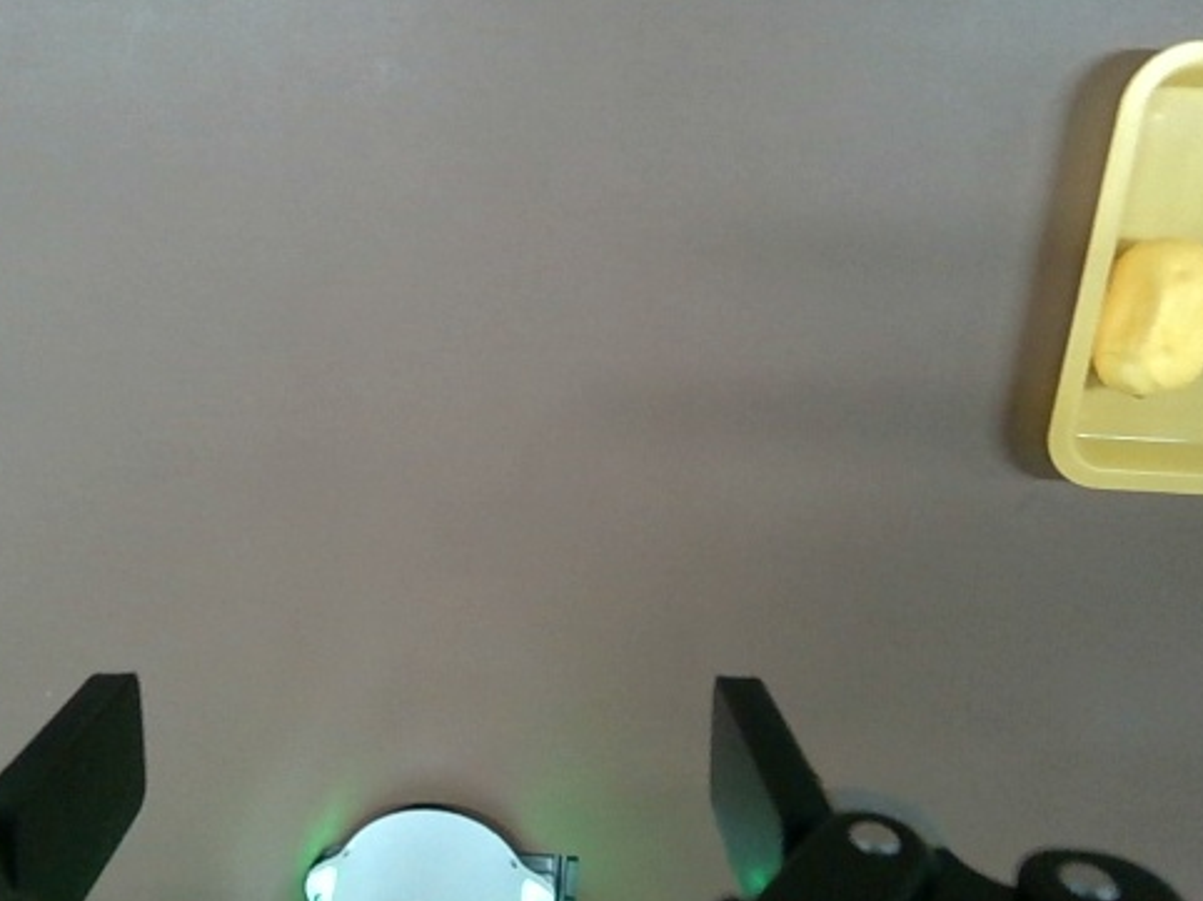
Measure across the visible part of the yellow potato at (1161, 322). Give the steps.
Real size ≈ 9.1 cm
Opposite edges: (1141, 395), (1185, 241)
Size in pixels = √((1185 − 1141)² + (395 − 241)²) = 160 px
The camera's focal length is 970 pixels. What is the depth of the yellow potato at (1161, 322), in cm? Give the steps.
Depth = focal length × real size ÷ size in pixels = 970 × 9.1 ÷ 160 = 55.2 cm
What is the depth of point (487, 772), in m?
0.69
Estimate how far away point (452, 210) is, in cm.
58.2
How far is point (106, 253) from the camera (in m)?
0.60
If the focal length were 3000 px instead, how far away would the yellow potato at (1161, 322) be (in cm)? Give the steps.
Depth = focal length × real size ÷ size in pixels = 3000 × 9.1 ÷ 160 = 170.6 cm
